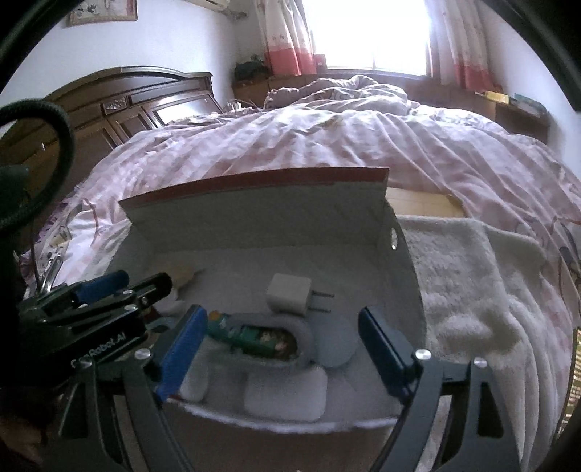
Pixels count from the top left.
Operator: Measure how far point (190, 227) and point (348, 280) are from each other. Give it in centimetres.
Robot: 16.7cm.
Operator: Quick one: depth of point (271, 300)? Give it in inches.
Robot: 5.9in.
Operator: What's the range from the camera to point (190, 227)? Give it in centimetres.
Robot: 22.3cm.
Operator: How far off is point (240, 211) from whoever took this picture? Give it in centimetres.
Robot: 19.9cm.
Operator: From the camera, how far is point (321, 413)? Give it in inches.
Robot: 4.4in.
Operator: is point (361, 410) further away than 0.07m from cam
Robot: Yes.
